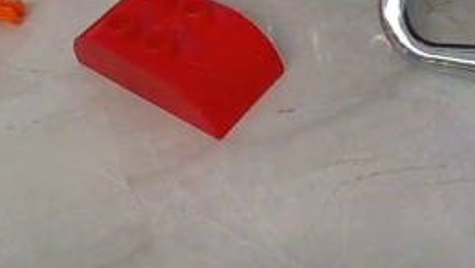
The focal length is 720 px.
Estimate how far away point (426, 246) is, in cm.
17.8
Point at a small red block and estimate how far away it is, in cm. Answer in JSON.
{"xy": [180, 50], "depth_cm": 21.3}
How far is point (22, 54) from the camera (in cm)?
24.8
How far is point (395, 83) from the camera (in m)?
0.212
